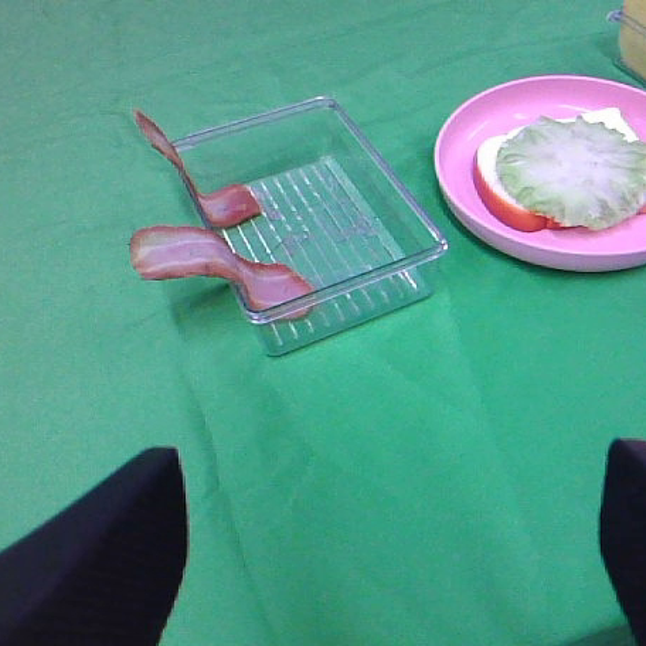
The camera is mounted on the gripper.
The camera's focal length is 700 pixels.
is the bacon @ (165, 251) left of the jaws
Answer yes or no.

yes

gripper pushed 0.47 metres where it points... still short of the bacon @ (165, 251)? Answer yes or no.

no

